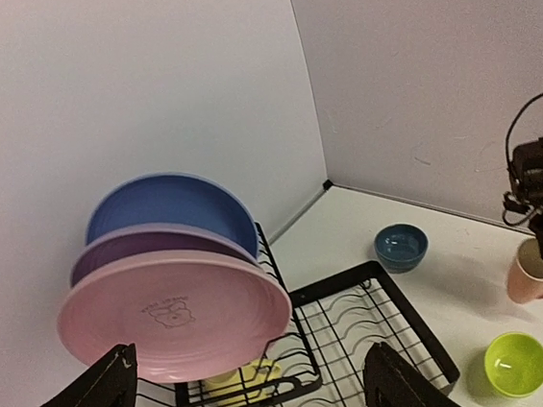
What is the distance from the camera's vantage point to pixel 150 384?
52.7 cm

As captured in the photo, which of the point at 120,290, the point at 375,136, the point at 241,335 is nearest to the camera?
the point at 120,290

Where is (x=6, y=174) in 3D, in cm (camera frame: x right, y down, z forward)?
(-38.5, -4.1, 36.5)

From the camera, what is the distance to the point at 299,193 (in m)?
0.904

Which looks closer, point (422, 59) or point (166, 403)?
point (166, 403)

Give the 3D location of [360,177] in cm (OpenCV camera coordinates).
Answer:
(25.6, -7.5, 91.3)

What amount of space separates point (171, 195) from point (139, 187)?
3.3cm

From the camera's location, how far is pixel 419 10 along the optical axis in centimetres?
55.3

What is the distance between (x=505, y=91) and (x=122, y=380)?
2.454 ft

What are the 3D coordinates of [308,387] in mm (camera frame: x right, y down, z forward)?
(33, 159, 252)

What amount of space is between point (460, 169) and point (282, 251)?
1.570ft

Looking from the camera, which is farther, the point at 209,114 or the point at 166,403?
the point at 209,114

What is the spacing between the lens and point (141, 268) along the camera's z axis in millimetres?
205

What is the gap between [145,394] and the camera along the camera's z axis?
1.672ft

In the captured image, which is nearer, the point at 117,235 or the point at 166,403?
the point at 117,235

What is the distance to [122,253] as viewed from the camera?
0.246 m

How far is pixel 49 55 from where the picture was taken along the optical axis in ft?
1.224

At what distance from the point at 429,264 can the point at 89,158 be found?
673 millimetres

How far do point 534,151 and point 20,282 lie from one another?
2.470 feet

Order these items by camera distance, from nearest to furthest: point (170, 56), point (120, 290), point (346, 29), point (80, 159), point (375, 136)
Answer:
point (120, 290), point (80, 159), point (170, 56), point (346, 29), point (375, 136)

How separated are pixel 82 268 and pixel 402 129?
734mm

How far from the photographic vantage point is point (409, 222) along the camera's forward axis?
74.8 cm

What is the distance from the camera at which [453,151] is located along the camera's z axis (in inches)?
26.97
